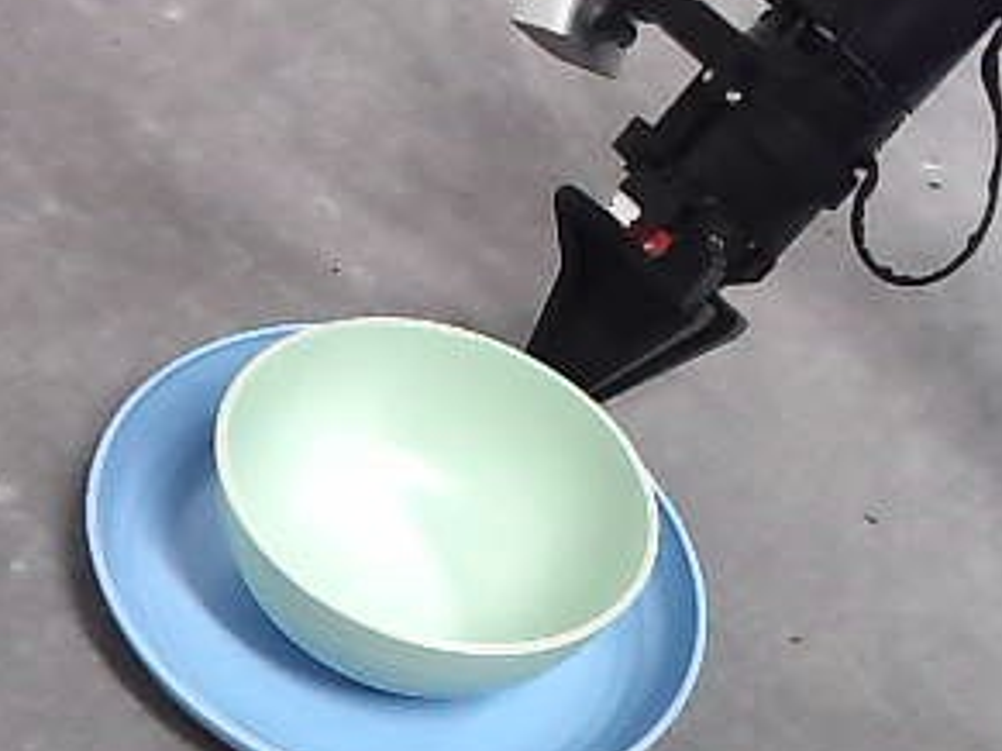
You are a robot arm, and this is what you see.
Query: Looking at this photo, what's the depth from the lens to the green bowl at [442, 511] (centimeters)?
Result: 52.3 cm.
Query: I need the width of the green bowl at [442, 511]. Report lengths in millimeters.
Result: 136 mm.
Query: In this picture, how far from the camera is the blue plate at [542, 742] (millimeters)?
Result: 470 mm.
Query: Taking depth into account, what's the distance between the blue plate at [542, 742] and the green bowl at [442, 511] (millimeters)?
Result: 94 mm.
